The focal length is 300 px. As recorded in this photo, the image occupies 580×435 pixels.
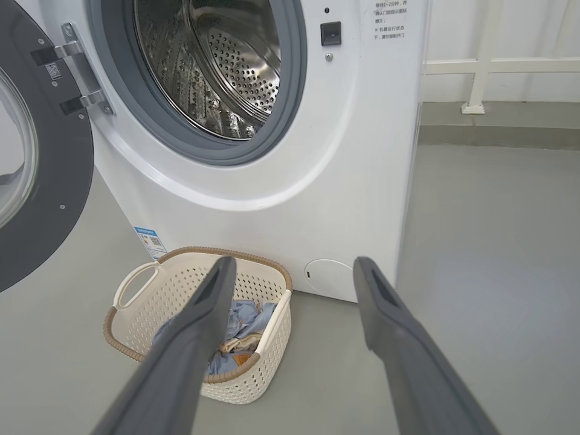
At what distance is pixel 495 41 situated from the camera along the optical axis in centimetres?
83.6

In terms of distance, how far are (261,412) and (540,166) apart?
92.4 centimetres

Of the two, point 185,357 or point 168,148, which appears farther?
point 168,148

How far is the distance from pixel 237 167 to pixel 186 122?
133 millimetres

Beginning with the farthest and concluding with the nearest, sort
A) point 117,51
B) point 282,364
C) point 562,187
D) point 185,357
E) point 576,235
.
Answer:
point 562,187 > point 576,235 > point 282,364 > point 117,51 > point 185,357

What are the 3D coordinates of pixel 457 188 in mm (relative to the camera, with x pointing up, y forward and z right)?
(75, 785, 433)

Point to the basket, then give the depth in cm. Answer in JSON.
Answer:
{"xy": [139, 315], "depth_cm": 50.2}

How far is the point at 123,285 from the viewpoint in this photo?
481 mm

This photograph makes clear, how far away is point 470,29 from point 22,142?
109.5cm

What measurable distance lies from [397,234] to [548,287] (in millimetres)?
347

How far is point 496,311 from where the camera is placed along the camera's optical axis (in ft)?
1.64

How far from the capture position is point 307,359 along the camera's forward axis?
1.587ft

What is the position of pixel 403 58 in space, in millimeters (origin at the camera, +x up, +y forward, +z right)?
(147, 277, 104)

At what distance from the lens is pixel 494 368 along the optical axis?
432mm

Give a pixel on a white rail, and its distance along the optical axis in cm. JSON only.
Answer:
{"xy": [503, 66], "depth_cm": 86.5}

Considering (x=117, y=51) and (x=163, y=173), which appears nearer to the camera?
(x=117, y=51)

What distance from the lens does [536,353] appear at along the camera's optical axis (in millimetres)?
439

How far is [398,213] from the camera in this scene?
0.38 metres

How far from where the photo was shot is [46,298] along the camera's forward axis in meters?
0.68
